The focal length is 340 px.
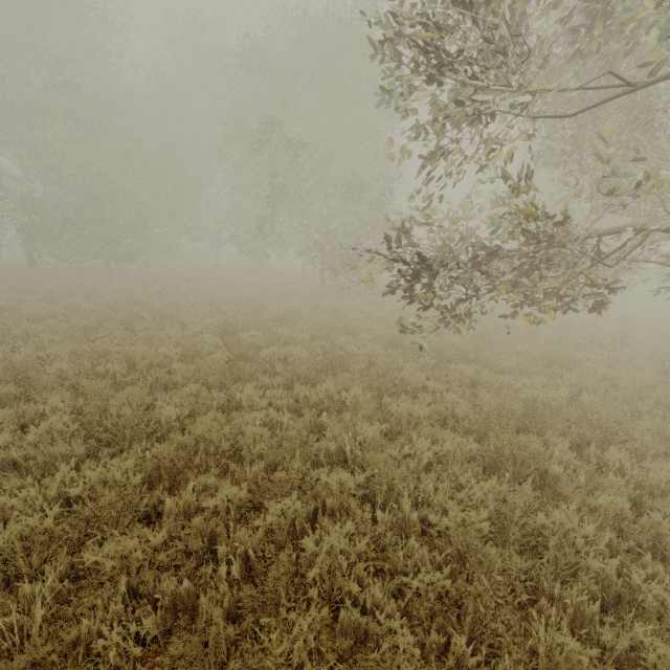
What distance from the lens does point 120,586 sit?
2750 millimetres

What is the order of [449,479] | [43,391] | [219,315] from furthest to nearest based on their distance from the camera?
[219,315] → [43,391] → [449,479]

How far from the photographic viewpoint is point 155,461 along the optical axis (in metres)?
3.95

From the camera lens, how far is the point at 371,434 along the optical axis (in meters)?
4.74

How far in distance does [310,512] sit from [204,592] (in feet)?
3.91

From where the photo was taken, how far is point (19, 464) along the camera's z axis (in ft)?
14.3

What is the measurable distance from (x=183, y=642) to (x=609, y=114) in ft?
41.4

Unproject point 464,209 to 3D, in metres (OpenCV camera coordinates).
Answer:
(2.70, -2.61, 7.00)

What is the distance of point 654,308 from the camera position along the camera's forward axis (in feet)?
63.5

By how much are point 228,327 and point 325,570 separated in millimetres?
8196

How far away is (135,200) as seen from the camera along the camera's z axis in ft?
80.3

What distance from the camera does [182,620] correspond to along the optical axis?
9.15ft

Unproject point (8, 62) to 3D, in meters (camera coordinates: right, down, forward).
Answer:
(-16.15, -13.51, 16.59)

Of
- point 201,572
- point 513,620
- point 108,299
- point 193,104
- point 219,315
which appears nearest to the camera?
point 513,620

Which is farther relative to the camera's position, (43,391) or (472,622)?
(43,391)

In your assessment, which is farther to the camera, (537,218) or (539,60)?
(539,60)

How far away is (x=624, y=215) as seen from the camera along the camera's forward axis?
4.09 meters

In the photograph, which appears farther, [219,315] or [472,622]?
[219,315]

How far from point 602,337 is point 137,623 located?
522 inches

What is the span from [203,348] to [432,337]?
20.6 ft

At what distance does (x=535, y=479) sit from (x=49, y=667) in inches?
202

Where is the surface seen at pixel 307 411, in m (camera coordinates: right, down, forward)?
(-0.47, 1.31, 5.71)

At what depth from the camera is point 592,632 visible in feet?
9.30
